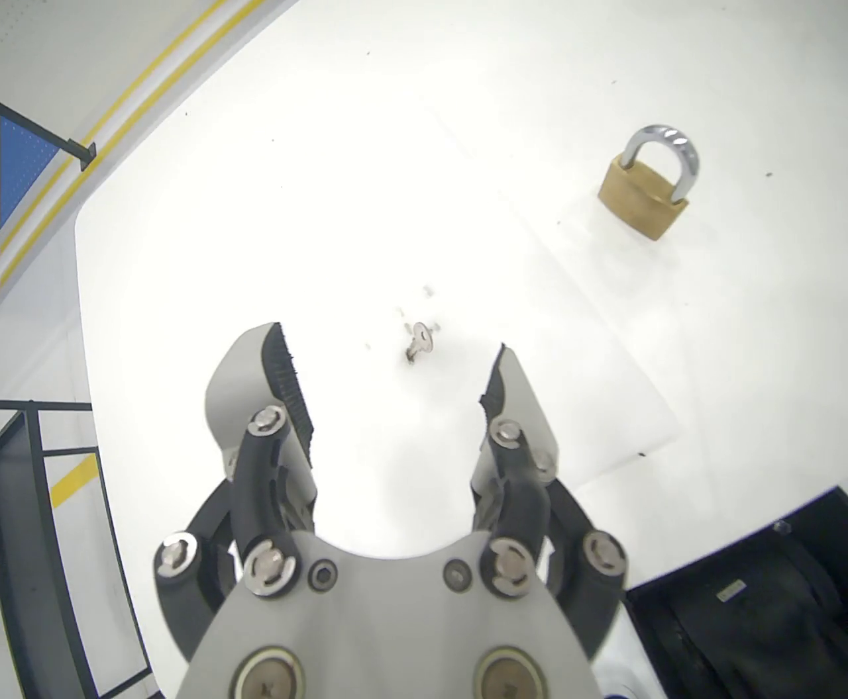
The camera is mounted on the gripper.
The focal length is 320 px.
[request] Is the brass padlock's width under 30mm?
(A) Yes (B) No
[reply] B
